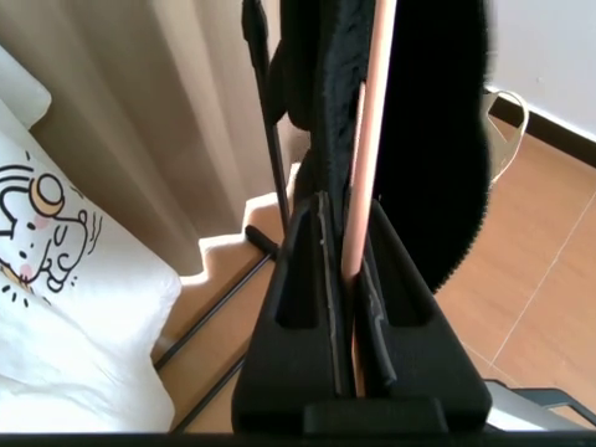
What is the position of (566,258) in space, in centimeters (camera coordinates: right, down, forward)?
(82.7, 10.9, 121.3)

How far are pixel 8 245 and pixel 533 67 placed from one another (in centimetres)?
143.2

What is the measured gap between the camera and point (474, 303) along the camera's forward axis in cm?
116.3

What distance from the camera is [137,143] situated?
821 millimetres

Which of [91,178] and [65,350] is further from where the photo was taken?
[91,178]

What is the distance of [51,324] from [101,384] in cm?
10.6

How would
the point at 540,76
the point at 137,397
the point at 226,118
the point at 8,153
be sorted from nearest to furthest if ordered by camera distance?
the point at 8,153 → the point at 137,397 → the point at 226,118 → the point at 540,76

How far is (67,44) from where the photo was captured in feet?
1.955

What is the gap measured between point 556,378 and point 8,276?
48.53 inches

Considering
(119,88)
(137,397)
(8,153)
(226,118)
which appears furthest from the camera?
(226,118)

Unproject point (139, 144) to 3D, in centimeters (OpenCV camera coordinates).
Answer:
(-32.6, -16.3, 83.9)

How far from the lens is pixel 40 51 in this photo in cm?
52.5

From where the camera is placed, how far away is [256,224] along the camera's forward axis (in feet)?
4.312

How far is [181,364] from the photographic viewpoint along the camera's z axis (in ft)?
3.639

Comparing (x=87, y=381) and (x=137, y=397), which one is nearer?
(x=87, y=381)

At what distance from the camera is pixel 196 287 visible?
48.14 inches

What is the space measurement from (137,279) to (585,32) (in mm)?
1303

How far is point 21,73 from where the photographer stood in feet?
1.690

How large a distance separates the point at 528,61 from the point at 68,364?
56.54 inches

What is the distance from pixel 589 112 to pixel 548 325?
67.3 centimetres

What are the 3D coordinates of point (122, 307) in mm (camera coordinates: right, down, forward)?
(-295, 141, 683)

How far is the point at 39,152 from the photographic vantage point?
1.728 ft

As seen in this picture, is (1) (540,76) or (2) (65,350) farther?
(1) (540,76)
